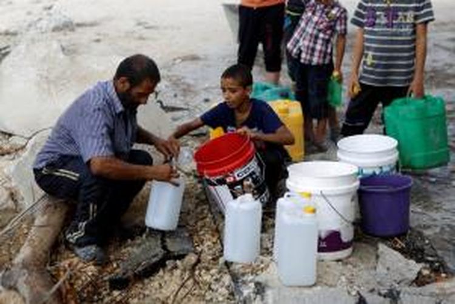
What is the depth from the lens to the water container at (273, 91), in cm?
585.5
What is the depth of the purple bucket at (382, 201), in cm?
421.3
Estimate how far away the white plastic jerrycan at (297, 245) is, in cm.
373.8
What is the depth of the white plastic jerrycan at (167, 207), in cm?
444.5
